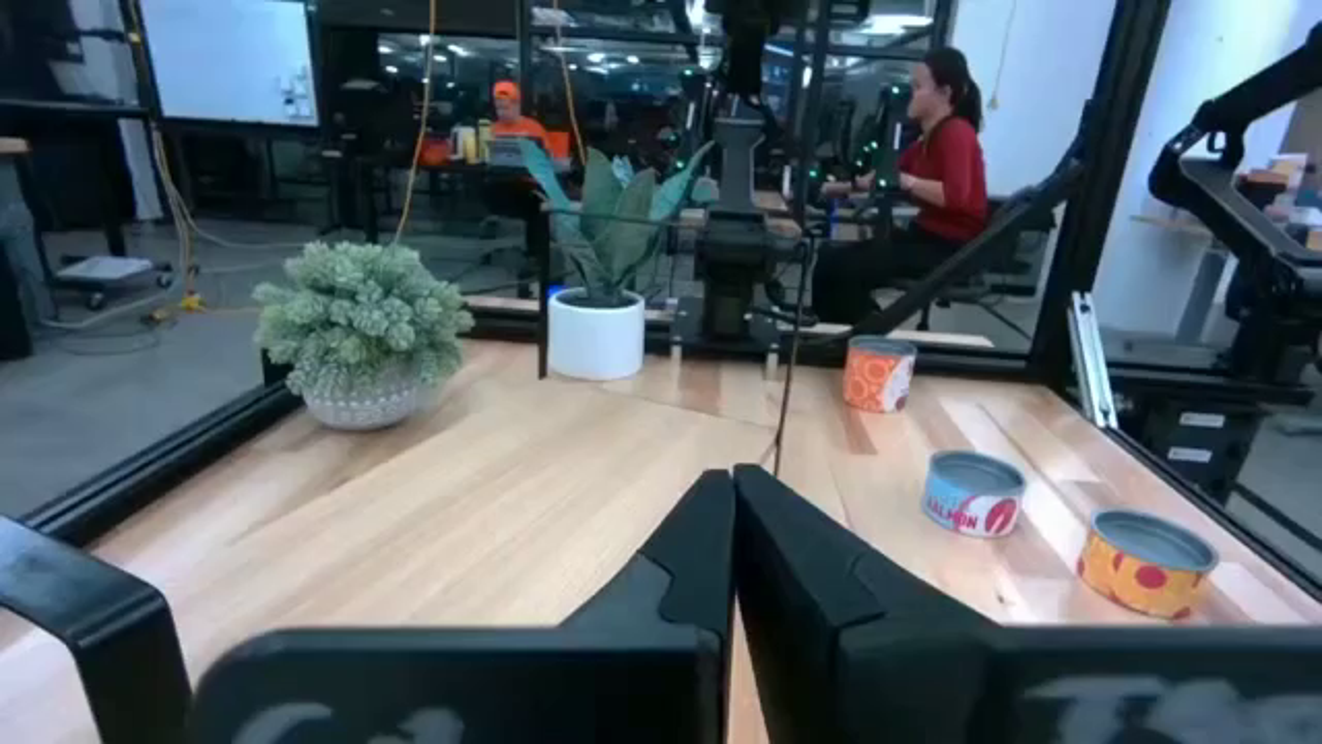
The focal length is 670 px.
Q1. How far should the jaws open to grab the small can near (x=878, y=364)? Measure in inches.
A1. 2.4 inches

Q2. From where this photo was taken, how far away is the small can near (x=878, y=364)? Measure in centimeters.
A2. 62.8 centimeters

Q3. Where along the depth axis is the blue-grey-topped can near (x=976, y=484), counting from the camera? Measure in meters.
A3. 0.448 meters

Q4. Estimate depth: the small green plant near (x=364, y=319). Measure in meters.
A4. 0.470 meters

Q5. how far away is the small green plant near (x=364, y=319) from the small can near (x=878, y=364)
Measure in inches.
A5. 17.4 inches

